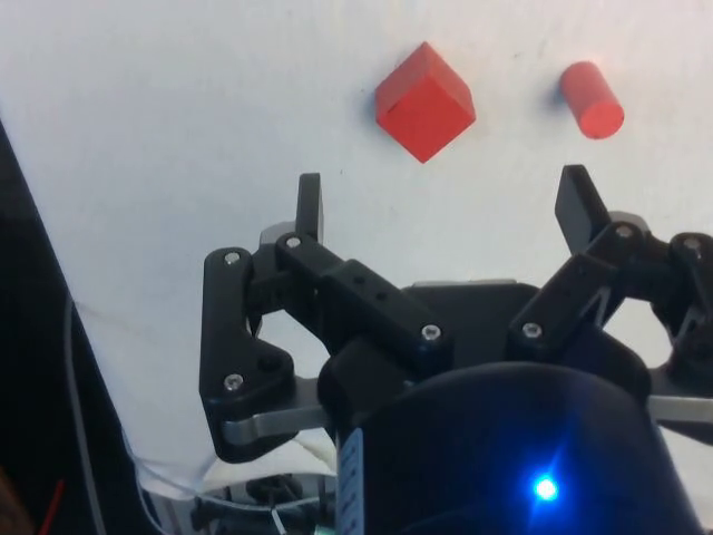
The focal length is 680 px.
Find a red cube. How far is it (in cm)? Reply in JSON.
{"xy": [425, 100], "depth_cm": 45.1}
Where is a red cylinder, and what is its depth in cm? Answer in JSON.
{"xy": [595, 106], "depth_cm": 44.3}
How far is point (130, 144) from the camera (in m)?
0.535
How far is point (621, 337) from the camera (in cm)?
66.5
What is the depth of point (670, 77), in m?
0.488
